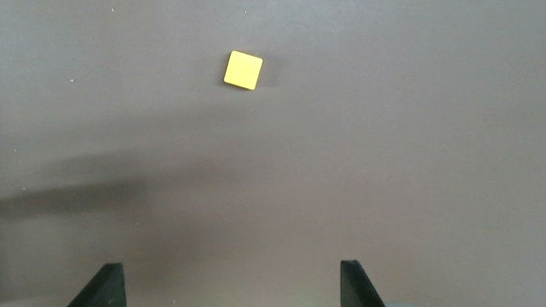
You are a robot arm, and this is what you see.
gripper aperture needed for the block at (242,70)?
roughly 2 inches
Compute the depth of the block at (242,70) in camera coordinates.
roughly 23 inches
